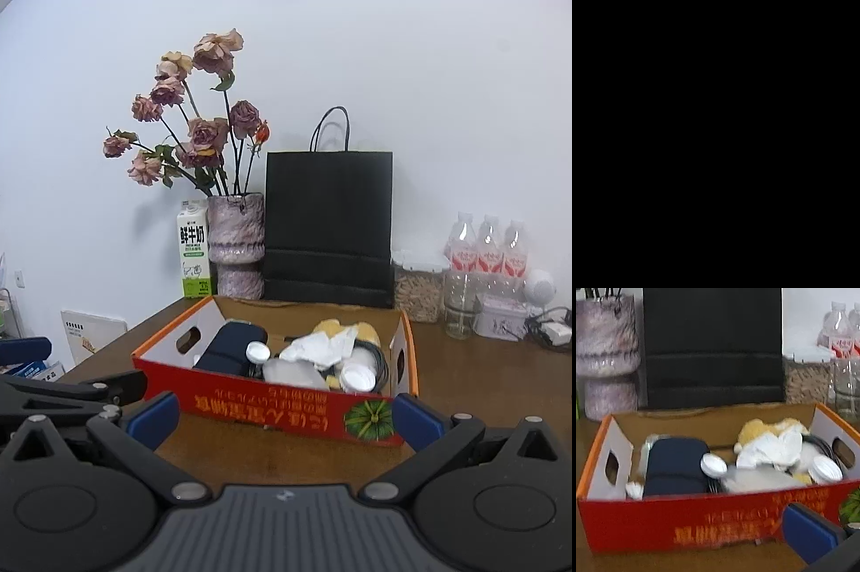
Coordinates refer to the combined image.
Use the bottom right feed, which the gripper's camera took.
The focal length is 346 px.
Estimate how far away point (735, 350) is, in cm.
61.6
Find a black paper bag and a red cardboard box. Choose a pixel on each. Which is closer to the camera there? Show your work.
Black paper bag: pixel (713, 328), depth ≈ 60.6 cm
Red cardboard box: pixel (722, 522), depth ≈ 31.3 cm
Depths: 31.3 < 60.6
Closer: red cardboard box
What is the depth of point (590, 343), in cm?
60.4
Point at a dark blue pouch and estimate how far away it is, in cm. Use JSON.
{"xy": [676, 469], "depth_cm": 38.4}
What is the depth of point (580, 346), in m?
0.62
